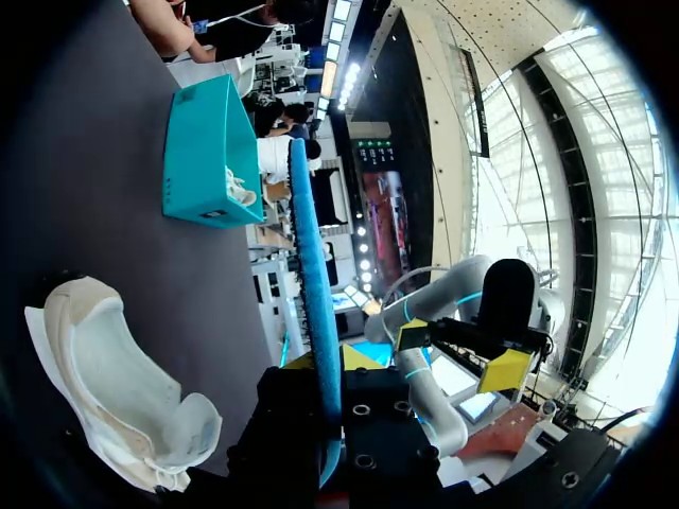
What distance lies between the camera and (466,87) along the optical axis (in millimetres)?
4145

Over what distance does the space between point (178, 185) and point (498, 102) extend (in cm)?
706.7

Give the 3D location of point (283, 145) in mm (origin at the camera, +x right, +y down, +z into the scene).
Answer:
(-406, -873, 1530)

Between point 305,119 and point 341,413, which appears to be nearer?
point 341,413

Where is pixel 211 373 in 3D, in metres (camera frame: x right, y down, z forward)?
(-0.278, 0.253, 0.396)

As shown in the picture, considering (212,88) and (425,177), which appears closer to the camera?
(212,88)

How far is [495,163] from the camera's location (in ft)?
15.008

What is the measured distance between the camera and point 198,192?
32.4 cm

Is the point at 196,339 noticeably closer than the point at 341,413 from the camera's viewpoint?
No

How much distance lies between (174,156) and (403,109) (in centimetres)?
748.1

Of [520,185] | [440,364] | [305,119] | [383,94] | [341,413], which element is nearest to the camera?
[341,413]

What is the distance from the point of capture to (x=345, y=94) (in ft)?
18.860

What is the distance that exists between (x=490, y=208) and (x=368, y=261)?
3.930m

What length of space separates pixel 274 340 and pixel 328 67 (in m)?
6.788

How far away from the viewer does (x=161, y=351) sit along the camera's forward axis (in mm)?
253

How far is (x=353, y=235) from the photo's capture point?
675.4 cm

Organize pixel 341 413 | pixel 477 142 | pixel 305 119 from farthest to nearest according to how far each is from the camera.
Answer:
pixel 477 142, pixel 305 119, pixel 341 413

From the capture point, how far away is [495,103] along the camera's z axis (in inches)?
149.66

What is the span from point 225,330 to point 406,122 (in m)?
7.404

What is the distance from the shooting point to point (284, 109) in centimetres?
166.1

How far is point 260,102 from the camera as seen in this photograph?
1465mm

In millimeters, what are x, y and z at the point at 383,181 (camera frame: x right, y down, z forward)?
(1407, -2354, 6402)

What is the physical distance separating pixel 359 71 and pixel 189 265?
6909mm
